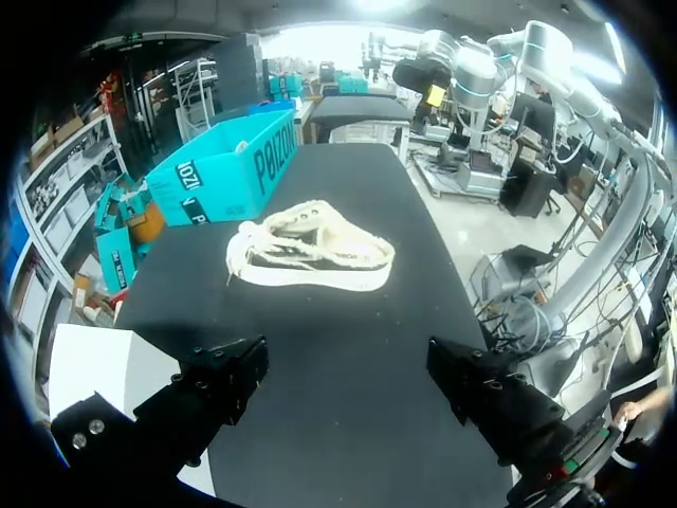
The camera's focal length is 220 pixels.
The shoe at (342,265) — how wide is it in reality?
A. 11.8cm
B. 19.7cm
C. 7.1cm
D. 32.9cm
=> A
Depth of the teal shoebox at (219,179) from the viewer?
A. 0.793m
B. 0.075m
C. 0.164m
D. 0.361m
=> D
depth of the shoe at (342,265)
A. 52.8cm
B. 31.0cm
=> B
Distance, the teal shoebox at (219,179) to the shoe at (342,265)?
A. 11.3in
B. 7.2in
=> A
